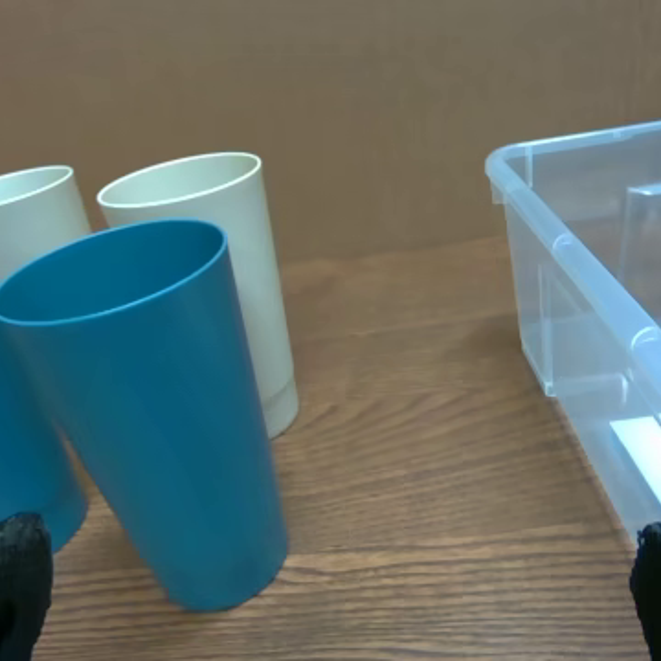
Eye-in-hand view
How far across, left or right, is the container at x=645, y=202 from the jaws? No need to be exact.
Answer: 19 centimetres to the right.
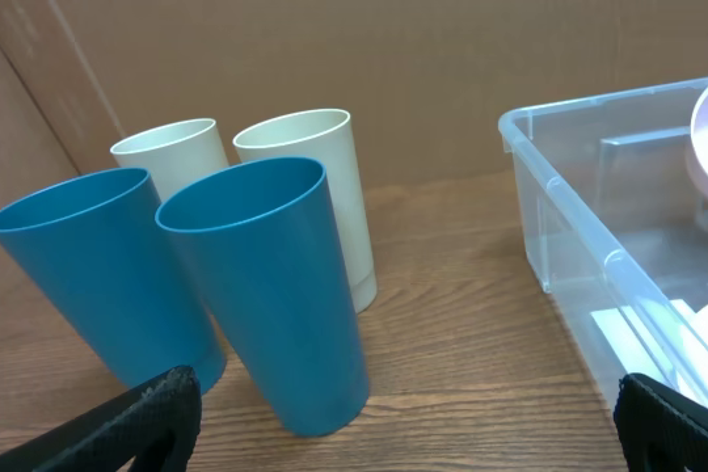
How far across, left or right, is the container at x=665, y=261 from the jaws? No need to be exact.
Answer: 22 centimetres to the right.
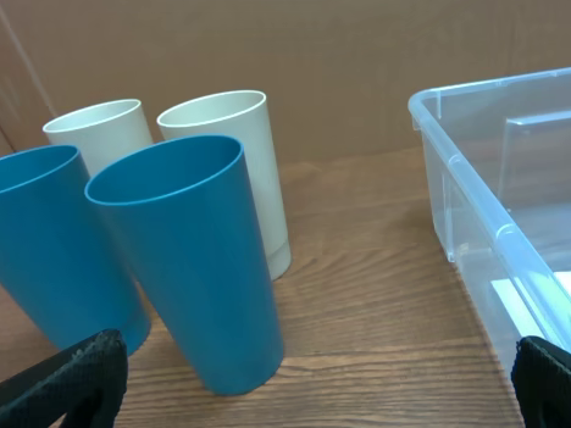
How far across, left or right, is the container at x=570, y=148 from the jaws? No need to be exact.
Answer: 25 centimetres to the right.
